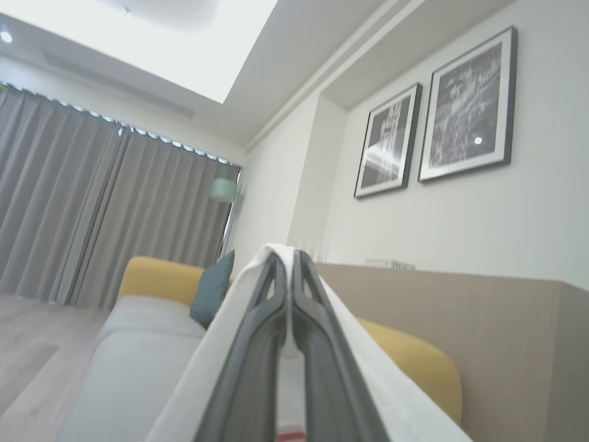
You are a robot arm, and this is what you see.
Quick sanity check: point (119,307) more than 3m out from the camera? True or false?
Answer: False.
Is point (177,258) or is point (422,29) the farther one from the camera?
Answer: Of the pair point (177,258) and point (422,29), the one farther out is point (177,258).
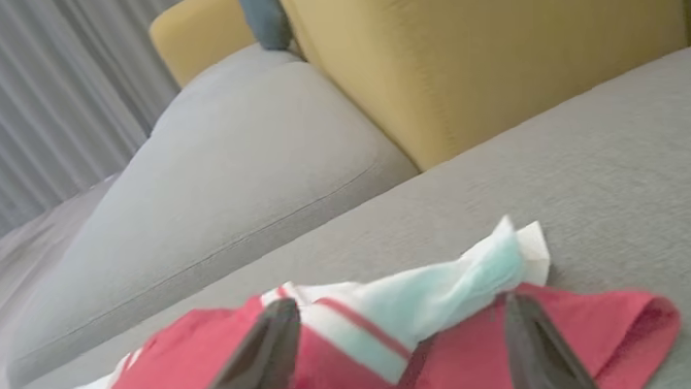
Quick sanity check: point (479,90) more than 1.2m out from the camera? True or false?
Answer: False.
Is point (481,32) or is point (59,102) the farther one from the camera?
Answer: Of the pair point (481,32) and point (59,102), the one farther out is point (59,102).
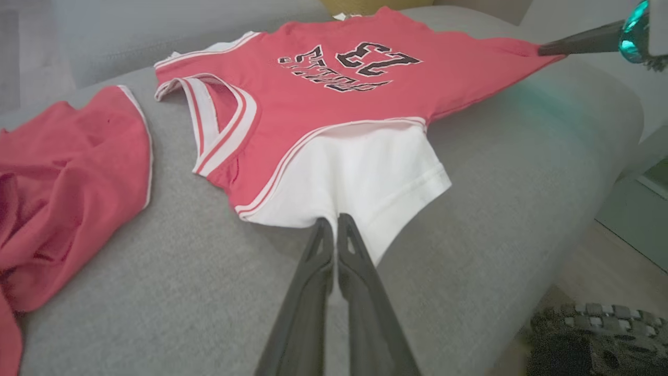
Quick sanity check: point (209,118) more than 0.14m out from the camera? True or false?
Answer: True.
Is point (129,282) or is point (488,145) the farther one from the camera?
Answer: Of the pair point (129,282) and point (488,145), the one farther out is point (488,145).
